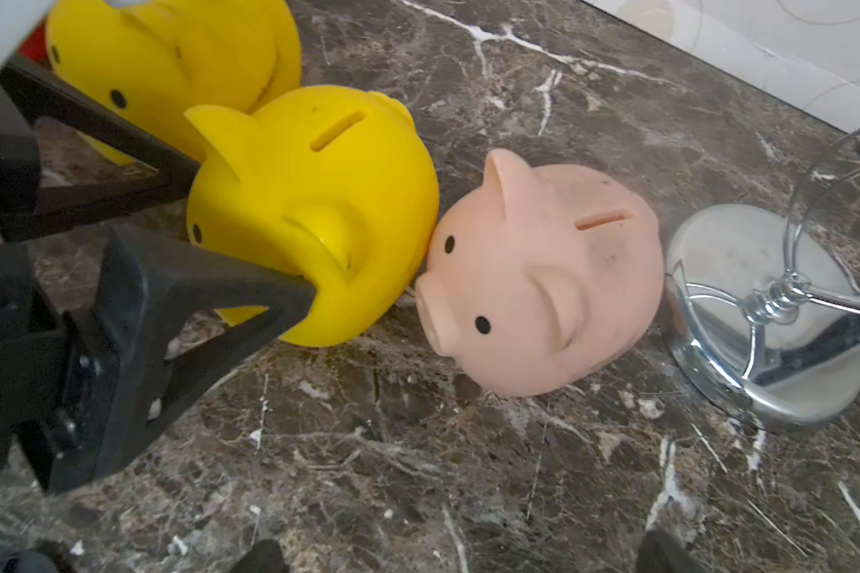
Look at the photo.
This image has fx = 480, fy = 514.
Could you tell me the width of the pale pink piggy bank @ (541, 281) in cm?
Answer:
10.0 centimetres
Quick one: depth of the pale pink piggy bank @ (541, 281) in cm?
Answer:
18.9 centimetres
